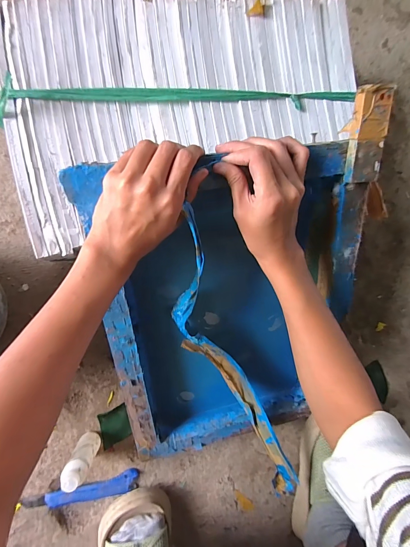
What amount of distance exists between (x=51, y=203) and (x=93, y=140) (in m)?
0.084

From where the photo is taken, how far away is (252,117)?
0.357 meters

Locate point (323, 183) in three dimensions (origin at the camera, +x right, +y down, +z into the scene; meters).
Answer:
(0.134, -0.101, 0.342)

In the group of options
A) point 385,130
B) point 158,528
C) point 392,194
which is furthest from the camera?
point 392,194

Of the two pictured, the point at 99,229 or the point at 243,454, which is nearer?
the point at 99,229

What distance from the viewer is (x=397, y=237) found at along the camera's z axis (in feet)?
1.766

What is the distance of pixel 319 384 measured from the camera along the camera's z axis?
317 mm

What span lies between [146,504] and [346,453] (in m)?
0.309

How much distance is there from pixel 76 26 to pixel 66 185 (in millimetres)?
201

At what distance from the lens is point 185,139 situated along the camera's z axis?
0.344 m

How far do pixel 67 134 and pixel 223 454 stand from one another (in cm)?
50.9

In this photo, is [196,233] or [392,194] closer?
[196,233]

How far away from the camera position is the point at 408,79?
0.540m

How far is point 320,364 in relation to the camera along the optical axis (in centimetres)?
31.5

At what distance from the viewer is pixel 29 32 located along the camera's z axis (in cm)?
32.5

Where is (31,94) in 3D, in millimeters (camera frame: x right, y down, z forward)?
(-183, -189, 320)

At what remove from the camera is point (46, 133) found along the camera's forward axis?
32.7 centimetres

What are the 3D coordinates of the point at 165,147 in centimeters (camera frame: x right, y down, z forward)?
(-3.3, -10.5, 25.2)

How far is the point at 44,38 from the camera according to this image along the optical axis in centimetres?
32.7

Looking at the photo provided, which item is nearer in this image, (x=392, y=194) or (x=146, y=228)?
(x=146, y=228)

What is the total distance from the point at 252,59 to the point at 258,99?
1.86 inches

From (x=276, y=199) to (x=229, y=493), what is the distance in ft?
1.583

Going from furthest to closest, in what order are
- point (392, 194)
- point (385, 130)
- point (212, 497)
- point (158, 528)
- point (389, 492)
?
point (392, 194) > point (212, 497) > point (158, 528) > point (385, 130) > point (389, 492)
